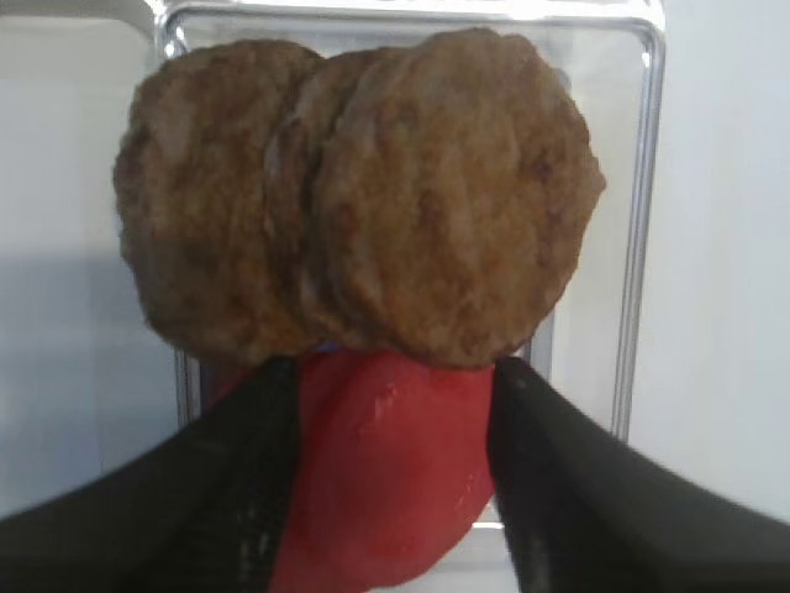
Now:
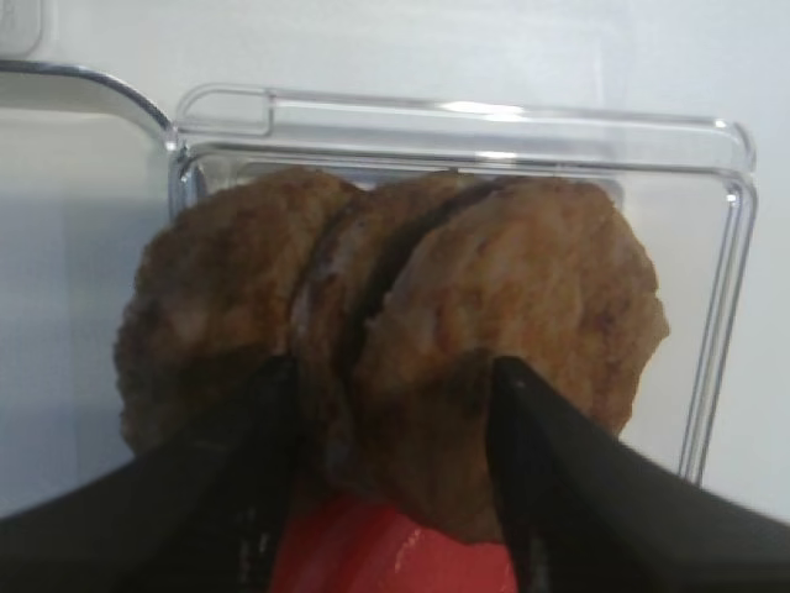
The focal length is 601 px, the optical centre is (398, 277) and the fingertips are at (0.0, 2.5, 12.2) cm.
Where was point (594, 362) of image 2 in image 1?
[536, 209]
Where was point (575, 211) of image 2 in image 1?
[498, 47]
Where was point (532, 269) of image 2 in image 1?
[463, 98]
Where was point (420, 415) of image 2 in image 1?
[369, 216]
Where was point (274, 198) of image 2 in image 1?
[244, 51]
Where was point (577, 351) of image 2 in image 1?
[518, 195]
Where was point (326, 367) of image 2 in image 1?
[295, 203]
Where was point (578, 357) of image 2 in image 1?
[519, 201]
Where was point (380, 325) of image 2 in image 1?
[333, 143]
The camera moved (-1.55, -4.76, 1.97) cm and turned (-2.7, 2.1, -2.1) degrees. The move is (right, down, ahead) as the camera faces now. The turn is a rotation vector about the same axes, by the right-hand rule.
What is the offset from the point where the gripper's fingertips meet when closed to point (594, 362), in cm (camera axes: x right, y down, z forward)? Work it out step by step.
Same point in image 1: (536, 209)
Lens distortion: small
With the camera's turn undone = (536, 209) rotated by (2.7, -2.1, 2.1) degrees = (517, 185)
Disparity in y = 185 - 362 = -177 px
Pixels from centre = 185 - 277 = -92 px
Depth = (focal length * move down - pixels from centre * move ahead) / disparity = (601 * (-4.76) - (-92) * 1.97) / (-177) = (-2860.76 - (-181.24)) / (-177) = -2679.52 / (-177) = 15.1 cm
Right of the camera = (x - centre x) * depth / focal length = (594 - 398) * 15.1 / 601 = 4.9 cm
Down from the camera = (y - centre y) * depth / focal length = (362 - 277) * 15.1 / 601 = 2.1 cm
From the fingertips = (right, down, depth) - fingertips = (4.9, 2.1, 15.1) - (0.0, 2.5, 12.2) = (4.9, -0.4, 2.9) cm
Is that point where the fingertips would close? no
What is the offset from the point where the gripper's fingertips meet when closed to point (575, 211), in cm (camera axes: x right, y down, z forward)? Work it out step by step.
Same point in image 1: (498, 47)
Lens distortion: small
With the camera's turn undone = (498, 47) rotated by (2.7, -2.1, 2.1) degrees = (486, 19)
Disparity in y = 19 - 211 = -192 px
Pixels from centre = 19 - 277 = -258 px
Depth = (focal length * move down - pixels from centre * move ahead) / disparity = (601 * (-4.76) - (-258) * 1.97) / (-192) = (-2860.76 - (-508.26)) / (-192) = -2352.5 / (-192) = 12.3 cm
Right of the camera = (x - centre x) * depth / focal length = (575 - 398) * 12.3 / 601 = 3.6 cm
Down from the camera = (y - centre y) * depth / focal length = (211 - 277) * 12.3 / 601 = -1.4 cm
From the fingertips = (right, down, depth) - fingertips = (3.6, -1.4, 12.3) - (0.0, 2.5, 12.2) = (3.6, -3.9, 0.1) cm
Is that point where the fingertips would close? no
